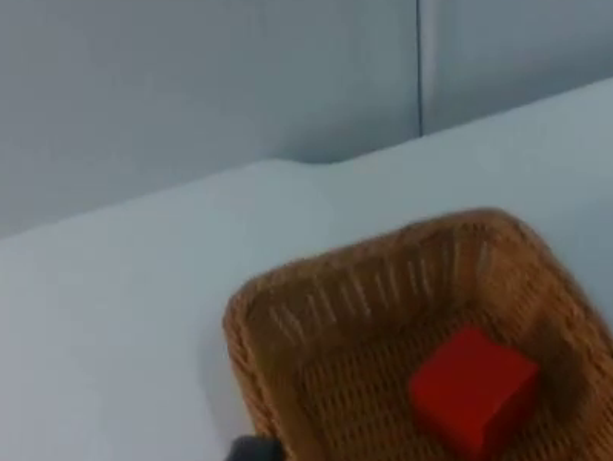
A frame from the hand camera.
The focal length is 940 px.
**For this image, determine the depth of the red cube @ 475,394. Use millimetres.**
492 mm

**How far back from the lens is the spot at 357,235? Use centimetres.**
66.3 cm

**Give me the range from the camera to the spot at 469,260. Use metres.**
0.586 m

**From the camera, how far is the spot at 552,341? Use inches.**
21.2 in

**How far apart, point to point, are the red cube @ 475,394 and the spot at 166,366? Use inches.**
8.2 in

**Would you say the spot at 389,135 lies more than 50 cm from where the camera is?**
yes

